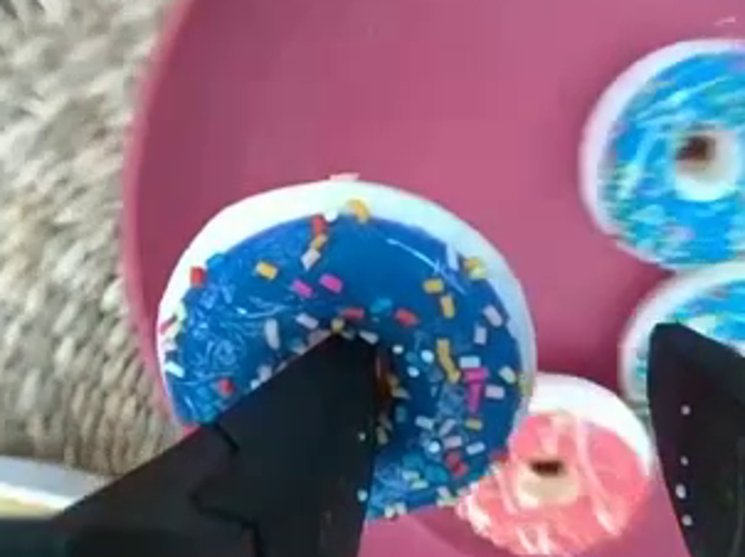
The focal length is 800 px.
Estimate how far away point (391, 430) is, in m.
0.101
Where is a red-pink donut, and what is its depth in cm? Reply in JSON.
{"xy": [551, 506], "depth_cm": 19.0}
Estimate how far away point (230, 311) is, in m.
0.093
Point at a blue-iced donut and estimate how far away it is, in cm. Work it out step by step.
Position in the image: (704, 134)
Endpoints: (672, 44), (725, 257)
Apparent span = sqrt((725 - 672)**2 + (257 - 44)**2) = 219 px
Physical span ~ 4.6 cm
Depth = focal length * physical span / apparent span = 800 * 4.6 / 219 = 16.8 cm
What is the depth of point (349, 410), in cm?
8.7
